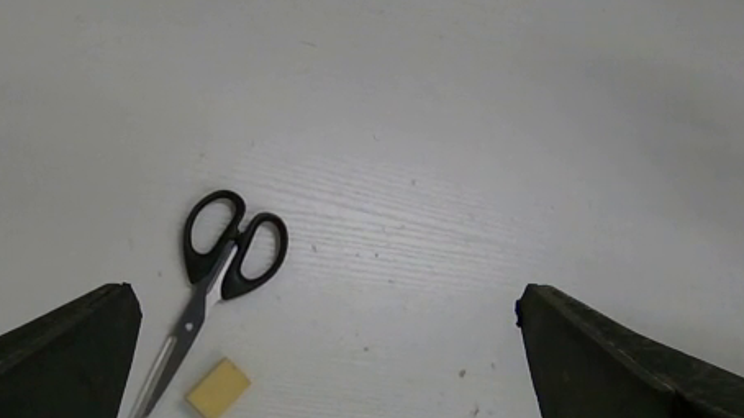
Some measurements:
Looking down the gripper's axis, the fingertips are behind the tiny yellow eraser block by 3.2 inches.
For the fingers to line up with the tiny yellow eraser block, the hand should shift 2.7 inches left.
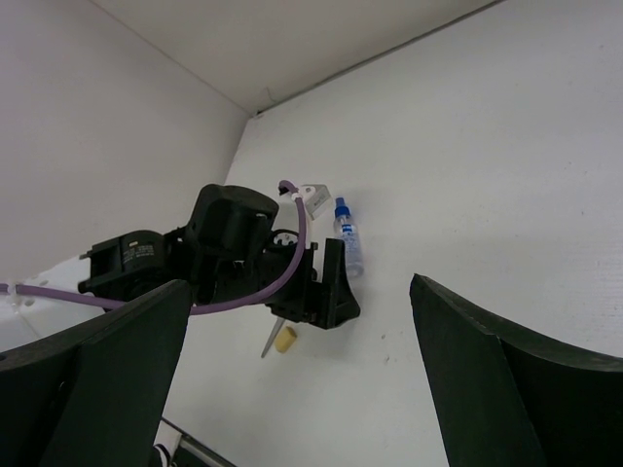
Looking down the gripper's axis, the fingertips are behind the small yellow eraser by 6.3 inches.
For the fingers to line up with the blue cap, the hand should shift 2.0 inches right.
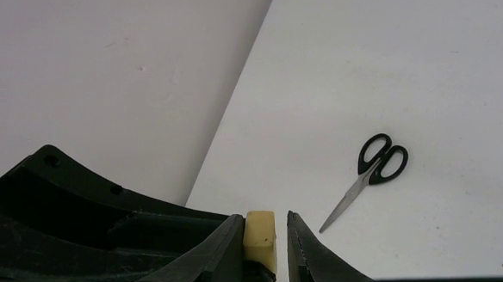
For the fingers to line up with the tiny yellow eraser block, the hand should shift 0.1 inches left.
